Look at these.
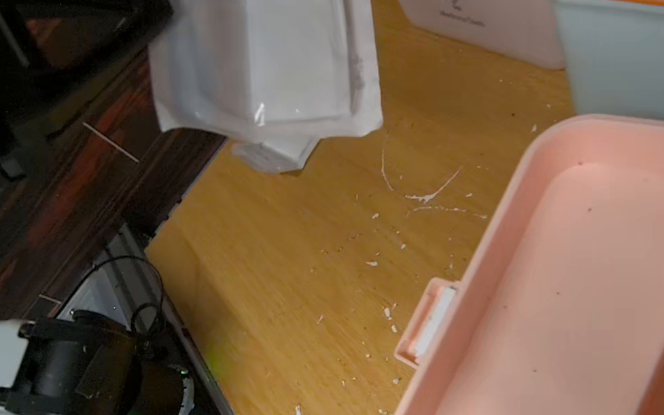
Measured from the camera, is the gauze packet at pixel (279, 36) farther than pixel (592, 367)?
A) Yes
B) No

A

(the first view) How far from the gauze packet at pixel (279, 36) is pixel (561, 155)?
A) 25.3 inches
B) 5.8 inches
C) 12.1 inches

B

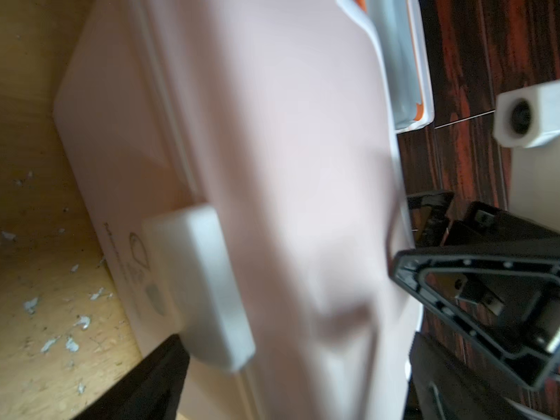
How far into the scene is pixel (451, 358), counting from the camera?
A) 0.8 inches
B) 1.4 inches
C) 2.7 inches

C

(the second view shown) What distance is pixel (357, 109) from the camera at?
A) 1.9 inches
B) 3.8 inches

B

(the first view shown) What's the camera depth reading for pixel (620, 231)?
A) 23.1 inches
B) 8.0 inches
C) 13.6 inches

B

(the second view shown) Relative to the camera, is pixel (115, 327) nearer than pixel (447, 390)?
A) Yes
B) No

B

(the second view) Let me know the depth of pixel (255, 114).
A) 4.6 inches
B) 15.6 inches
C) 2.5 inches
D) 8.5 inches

C

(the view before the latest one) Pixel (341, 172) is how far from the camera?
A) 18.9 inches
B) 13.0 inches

A

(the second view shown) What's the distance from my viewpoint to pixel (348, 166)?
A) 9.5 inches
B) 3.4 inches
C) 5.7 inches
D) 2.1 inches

B

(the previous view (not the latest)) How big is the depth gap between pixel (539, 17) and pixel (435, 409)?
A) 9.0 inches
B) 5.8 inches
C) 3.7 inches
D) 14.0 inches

B

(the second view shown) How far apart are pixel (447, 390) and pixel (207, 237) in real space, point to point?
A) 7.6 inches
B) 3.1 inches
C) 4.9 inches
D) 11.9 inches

B

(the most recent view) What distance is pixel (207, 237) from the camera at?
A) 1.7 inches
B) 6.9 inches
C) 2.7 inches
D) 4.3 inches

C

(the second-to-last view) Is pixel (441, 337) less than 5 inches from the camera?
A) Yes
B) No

B

